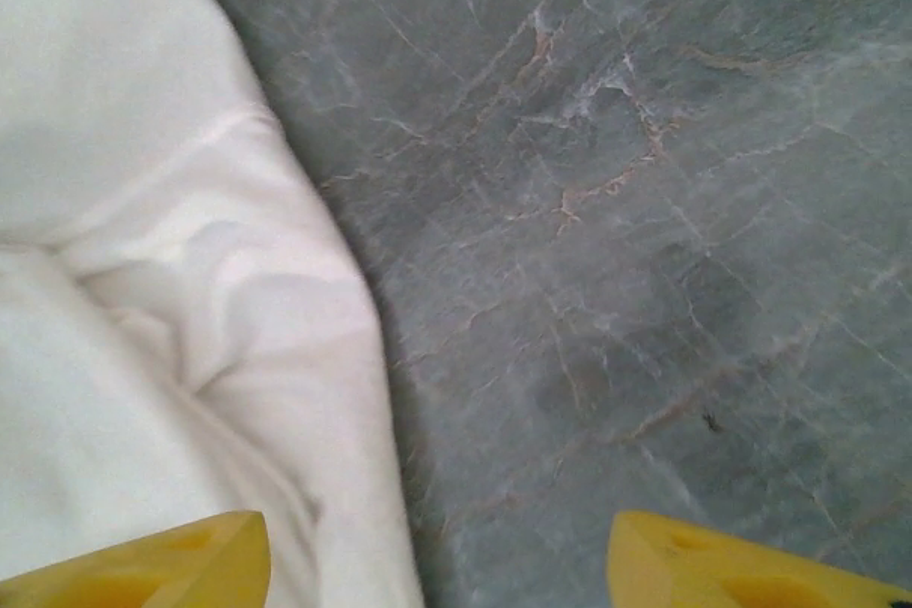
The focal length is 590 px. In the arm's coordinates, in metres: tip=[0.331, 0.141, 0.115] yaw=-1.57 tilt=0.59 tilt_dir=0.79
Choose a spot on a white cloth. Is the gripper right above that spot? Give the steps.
White cloth: pixel (167, 355)
Going straight down, the gripper lands at: (574, 416)
Offset right in the image ≈ -0.151 m
Offset up in the image ≈ 0.014 m
Image right, in the arm's axes = (cos(yaw), sin(yaw)) = (cos(-1.57), sin(-1.57)) = (0.001, -1.000)
Image up, in the arm's axes = (-sin(yaw), cos(yaw)) = (1.000, 0.001)
Move = offset right × image right + offset up × image up = -0.151 × (0.001, -1.000) + 0.014 × (1.000, 0.001) = (0.014, 0.151) m
New position = tip + move = (0.331, 0.141) + (0.014, 0.151) = (0.345, 0.292) m
Length of the move = √(0.014² + 0.151²) = 0.152 m
Lined up (within 0.02 m)? 0.152 ≥ 0.02, so no
